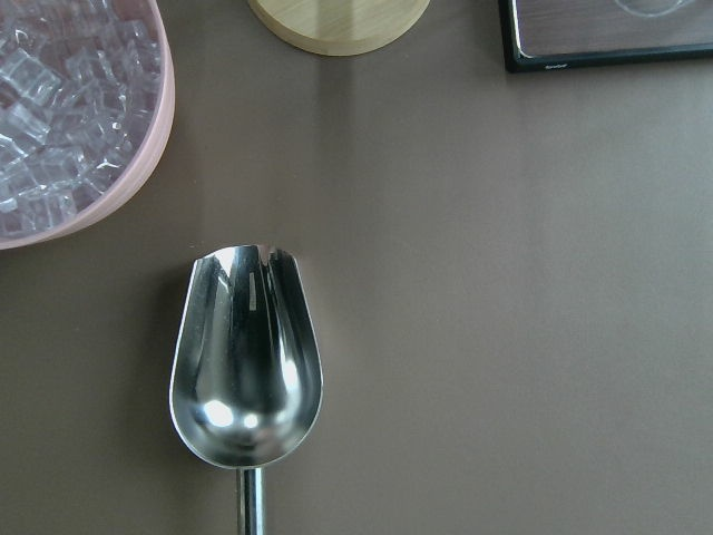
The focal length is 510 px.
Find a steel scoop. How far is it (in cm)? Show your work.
Location: (246, 376)
Opposite edges: (172, 376), (320, 402)
Span in pixels = √((320 − 172)² + (402 − 376)²) = 150 px
Physical span ≈ 9.7 cm
Depth = focal length × physical span ÷ span in pixels = 510 × 9.7 ÷ 150 = 33.0 cm
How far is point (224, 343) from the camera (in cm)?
34.4
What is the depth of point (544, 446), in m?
0.37
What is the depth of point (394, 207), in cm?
37.4
